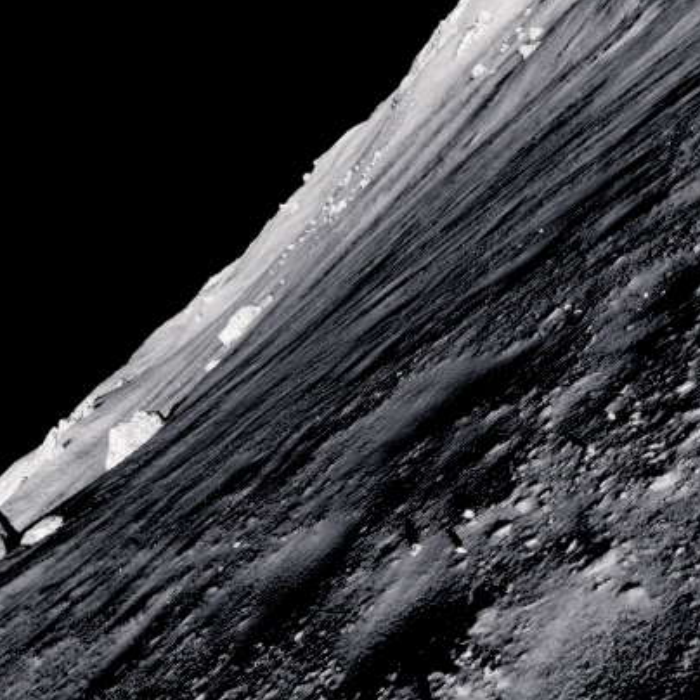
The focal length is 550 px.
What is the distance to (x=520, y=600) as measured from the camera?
2.10m

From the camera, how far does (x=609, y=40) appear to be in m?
26.2

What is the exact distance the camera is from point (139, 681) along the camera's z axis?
3.77m

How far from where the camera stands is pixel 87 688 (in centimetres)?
436

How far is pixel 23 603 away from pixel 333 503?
938 cm

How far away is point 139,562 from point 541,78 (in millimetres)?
37166

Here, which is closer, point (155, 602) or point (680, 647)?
point (680, 647)

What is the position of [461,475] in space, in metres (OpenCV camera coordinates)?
(0.58, 0.67, 3.13)

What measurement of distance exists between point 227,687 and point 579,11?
45.8 metres

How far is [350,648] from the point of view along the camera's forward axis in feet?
8.22

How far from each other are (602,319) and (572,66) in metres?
31.4

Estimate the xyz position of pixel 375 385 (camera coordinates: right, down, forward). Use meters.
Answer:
(0.23, 0.37, 6.08)

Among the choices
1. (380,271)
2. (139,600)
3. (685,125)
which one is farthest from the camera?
(380,271)

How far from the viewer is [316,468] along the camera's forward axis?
16.6ft

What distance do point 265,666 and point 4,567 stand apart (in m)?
17.7

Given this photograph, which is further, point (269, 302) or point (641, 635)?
point (269, 302)

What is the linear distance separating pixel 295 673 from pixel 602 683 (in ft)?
4.85

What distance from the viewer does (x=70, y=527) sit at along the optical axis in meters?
16.2

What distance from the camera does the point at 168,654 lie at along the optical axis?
3.82m

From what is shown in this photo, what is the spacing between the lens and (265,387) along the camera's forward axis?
13.9 meters

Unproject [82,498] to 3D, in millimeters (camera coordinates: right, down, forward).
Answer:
(-10626, 5830, 20923)

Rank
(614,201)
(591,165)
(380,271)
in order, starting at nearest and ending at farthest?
(614,201) → (591,165) → (380,271)

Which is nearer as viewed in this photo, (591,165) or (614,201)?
(614,201)
